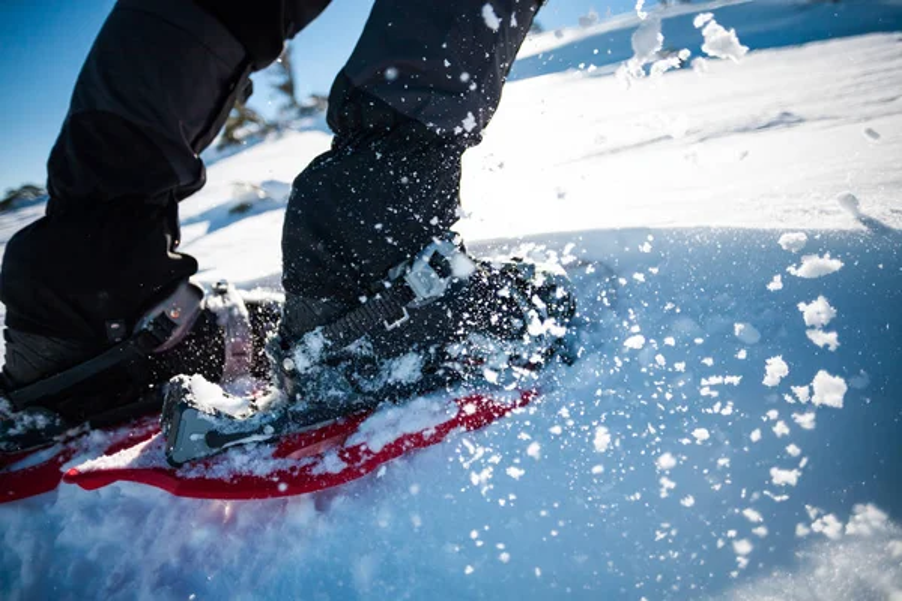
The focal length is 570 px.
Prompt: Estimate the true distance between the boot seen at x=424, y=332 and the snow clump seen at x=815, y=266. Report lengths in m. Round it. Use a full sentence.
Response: Measured in 3D, the distance from the boot seen at x=424, y=332 to the snow clump seen at x=815, y=266 is 0.39 metres.

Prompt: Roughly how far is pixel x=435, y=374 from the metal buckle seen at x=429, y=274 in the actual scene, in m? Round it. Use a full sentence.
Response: From pixel x=435, y=374 to the metal buckle seen at x=429, y=274 it is 0.12 metres.

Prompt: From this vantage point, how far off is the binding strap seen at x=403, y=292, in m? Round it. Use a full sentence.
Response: By my estimate, the binding strap seen at x=403, y=292 is 0.51 metres from the camera.

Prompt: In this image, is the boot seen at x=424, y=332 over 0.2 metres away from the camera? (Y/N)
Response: Y

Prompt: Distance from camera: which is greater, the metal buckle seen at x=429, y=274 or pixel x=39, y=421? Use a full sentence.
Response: In terms of distance to the camera, between the metal buckle seen at x=429, y=274 and pixel x=39, y=421 the larger belongs to pixel x=39, y=421.

